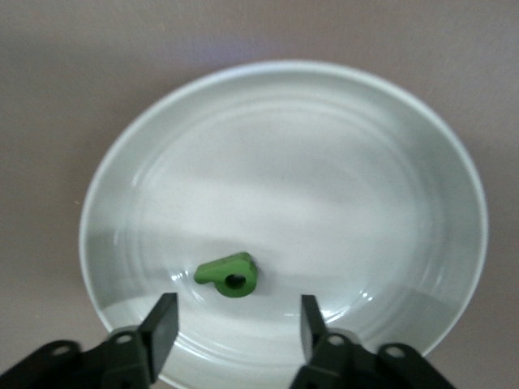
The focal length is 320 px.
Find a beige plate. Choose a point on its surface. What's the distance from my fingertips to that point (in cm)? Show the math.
Where the fingertips would meet: pixel (240, 309), depth ≈ 16.4 cm
Beige plate: pixel (284, 154), depth ≈ 15.5 cm
Ahead = object depth - fingertip depth = 15.5 - 16.4 = -0.9 cm
Right of the fingertips ≈ 2.2 cm
Down from the fingertips ≈ -8.0 cm
Distance = √(ahead² + right² + down²) = √((-0.9)² + 2.2² + (-8.0)²) = 8.3 cm
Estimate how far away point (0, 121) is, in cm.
15.2
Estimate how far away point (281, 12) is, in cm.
13.6
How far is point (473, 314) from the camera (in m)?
0.200
